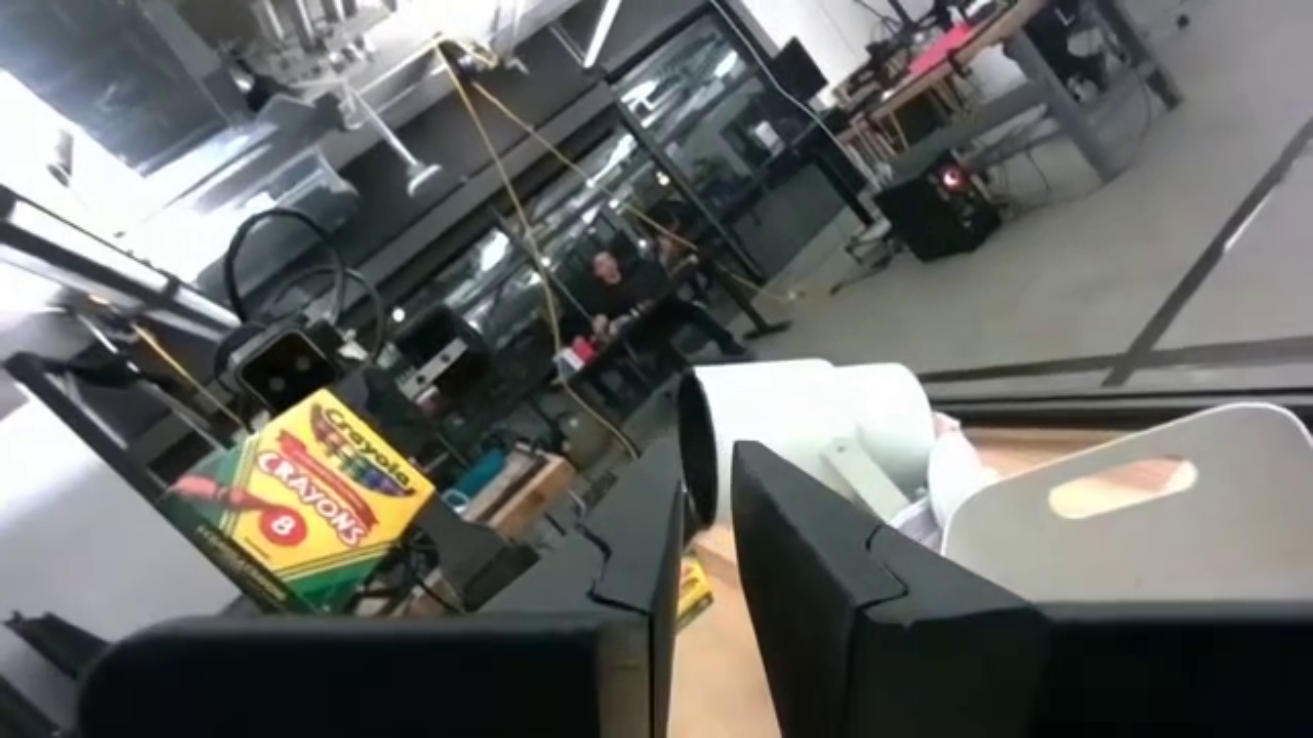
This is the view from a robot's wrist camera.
What does the yellow crayon pack at x=298, y=503 measure across?
7.2 cm.

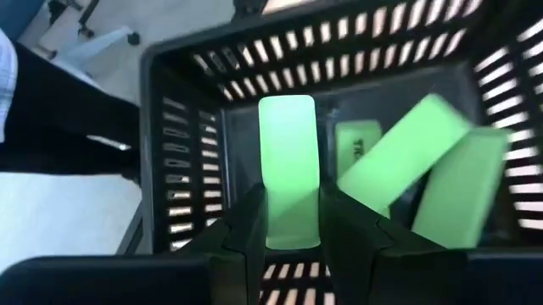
What does the bright green block at x=289, y=148 measure across?
2.0 cm.

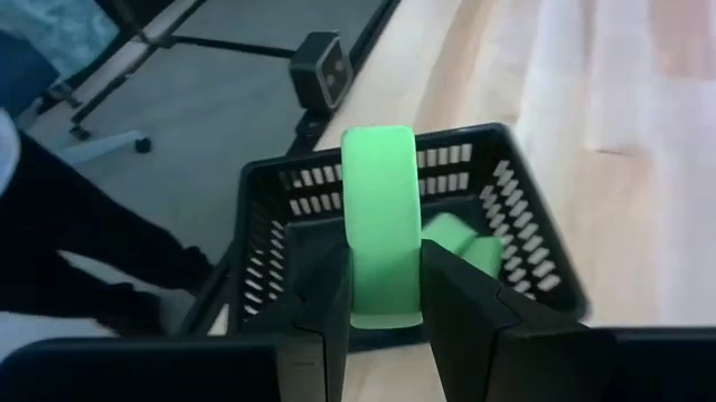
What does the green eraser at x=382, y=194 measure across?
2.0 cm.

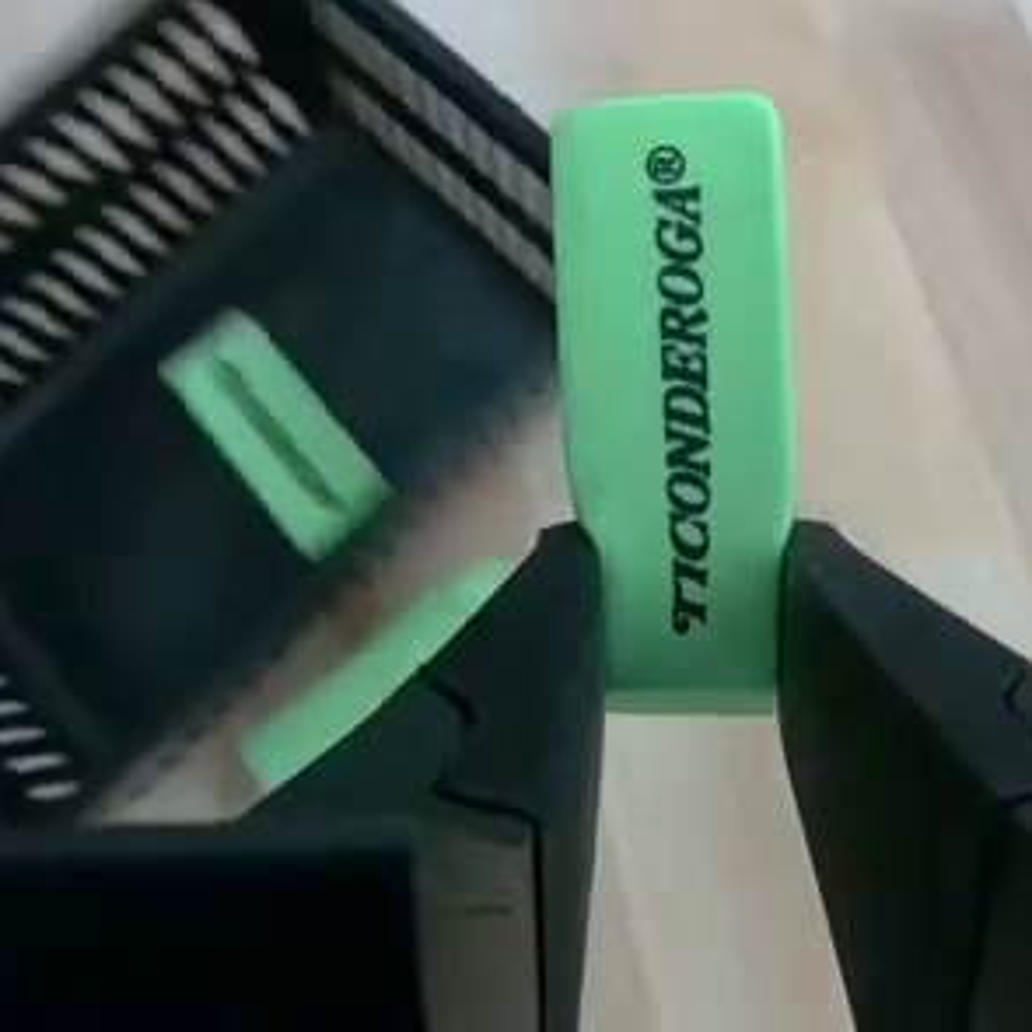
What does the green block at x=669, y=243 measure across?
1.9 cm.

